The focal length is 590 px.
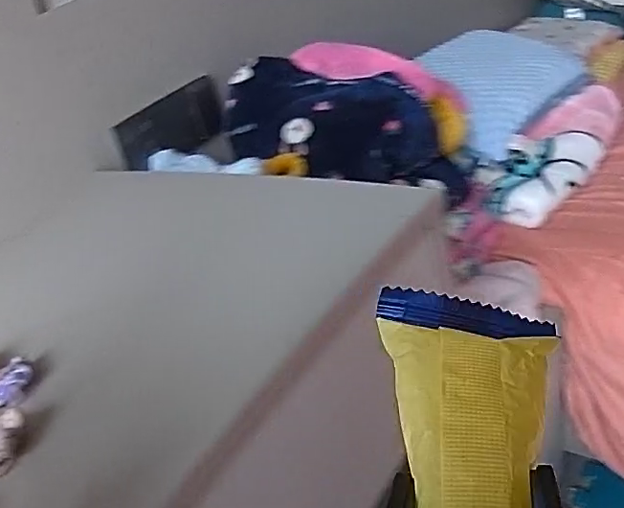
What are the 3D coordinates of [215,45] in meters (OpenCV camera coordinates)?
(-0.158, -0.313, 0.847)

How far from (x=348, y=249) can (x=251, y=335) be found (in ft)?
0.293

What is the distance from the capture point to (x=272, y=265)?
395 millimetres

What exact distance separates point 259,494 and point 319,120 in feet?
1.603

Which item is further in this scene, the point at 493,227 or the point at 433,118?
the point at 493,227

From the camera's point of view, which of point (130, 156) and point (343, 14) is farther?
point (343, 14)

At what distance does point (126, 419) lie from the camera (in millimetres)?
309

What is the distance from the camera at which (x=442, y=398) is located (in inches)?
4.60

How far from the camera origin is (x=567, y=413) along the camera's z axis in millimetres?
803

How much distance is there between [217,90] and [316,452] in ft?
2.126

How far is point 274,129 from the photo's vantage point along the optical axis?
0.743m

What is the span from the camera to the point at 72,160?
2.314ft

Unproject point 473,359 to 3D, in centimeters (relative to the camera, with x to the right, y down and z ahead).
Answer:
(3.4, 2.2, 12.0)

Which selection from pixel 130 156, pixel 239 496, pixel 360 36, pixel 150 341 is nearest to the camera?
pixel 239 496

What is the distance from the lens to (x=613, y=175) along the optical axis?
896mm

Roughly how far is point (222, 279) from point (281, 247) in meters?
0.047

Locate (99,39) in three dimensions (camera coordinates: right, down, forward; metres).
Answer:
(-0.290, -0.279, 0.699)

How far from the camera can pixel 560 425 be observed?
821 millimetres

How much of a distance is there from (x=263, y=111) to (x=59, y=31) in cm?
29.8

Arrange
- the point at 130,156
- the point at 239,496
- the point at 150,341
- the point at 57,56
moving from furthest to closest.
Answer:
the point at 130,156, the point at 57,56, the point at 150,341, the point at 239,496

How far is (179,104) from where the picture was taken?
0.808 meters

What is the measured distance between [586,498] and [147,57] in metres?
1.021

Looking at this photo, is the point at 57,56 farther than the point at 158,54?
No
